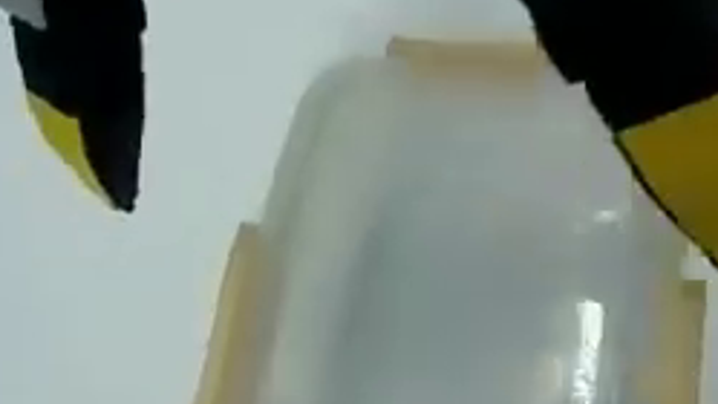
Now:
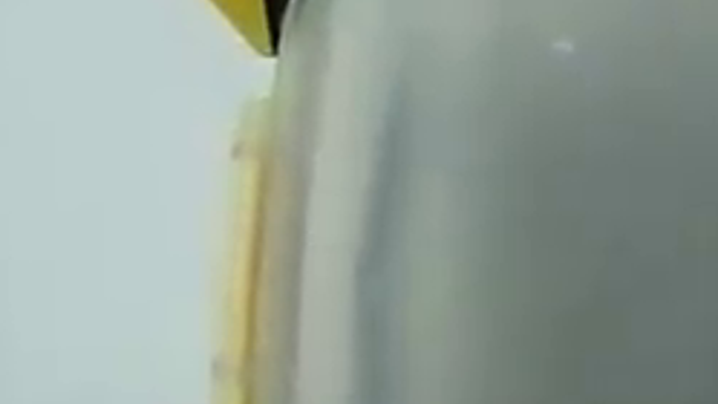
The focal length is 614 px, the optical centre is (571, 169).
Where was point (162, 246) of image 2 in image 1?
[187, 358]
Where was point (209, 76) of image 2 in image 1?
[247, 223]
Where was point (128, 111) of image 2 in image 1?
[173, 232]
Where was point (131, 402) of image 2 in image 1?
out of view
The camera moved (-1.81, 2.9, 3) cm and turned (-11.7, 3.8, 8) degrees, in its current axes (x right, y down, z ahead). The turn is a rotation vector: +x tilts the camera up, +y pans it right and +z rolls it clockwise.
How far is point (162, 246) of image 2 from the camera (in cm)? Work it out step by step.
Same point in image 1: (187, 358)
Lens distortion: too large to triangulate
Estimated depth ≈ 17.3 cm
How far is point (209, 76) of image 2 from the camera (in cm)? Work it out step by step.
Same point in image 1: (247, 223)
Lens distortion: too large to triangulate
Estimated depth ≈ 18.8 cm
